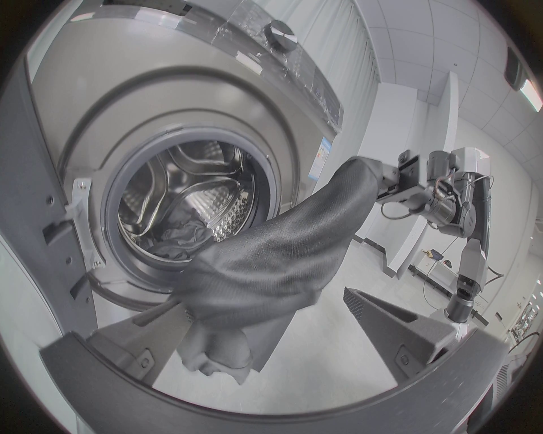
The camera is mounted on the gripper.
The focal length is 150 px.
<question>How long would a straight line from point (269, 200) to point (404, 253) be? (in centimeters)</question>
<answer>183.3 centimeters.</answer>
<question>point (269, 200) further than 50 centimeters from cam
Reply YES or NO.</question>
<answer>NO.</answer>
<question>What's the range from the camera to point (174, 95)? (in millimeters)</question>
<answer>118 millimeters.</answer>
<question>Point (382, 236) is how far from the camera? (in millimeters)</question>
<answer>2103 millimeters.</answer>
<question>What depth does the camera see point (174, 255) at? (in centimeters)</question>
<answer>32.3 centimeters.</answer>
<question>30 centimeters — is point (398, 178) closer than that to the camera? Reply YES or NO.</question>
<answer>YES.</answer>
